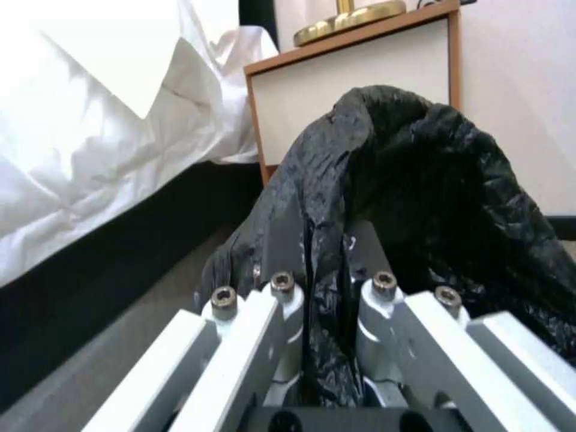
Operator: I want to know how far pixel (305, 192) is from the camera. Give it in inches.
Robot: Approximately 4.6 inches.
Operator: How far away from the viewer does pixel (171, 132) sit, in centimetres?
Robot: Approximately 49.0 centimetres.
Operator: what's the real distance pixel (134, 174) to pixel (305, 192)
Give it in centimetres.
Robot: Approximately 41.1 centimetres.
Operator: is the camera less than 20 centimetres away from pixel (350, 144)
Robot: Yep.
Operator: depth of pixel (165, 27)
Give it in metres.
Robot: Approximately 0.377 metres.
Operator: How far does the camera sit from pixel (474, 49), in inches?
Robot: Approximately 27.6 inches.
